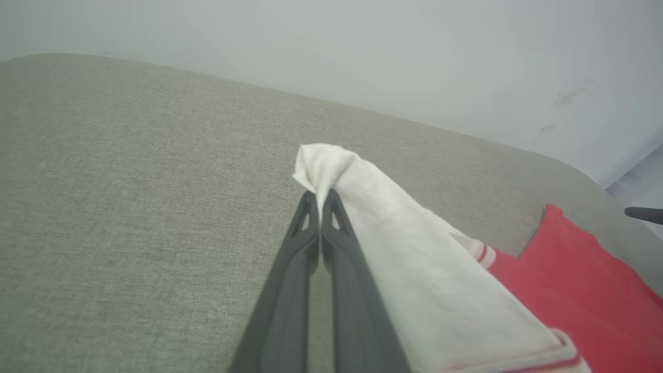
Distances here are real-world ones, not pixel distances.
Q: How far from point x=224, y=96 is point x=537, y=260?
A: 16.0 inches
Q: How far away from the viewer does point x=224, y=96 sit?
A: 13.0 inches
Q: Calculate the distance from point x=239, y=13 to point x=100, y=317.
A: 20.4 inches
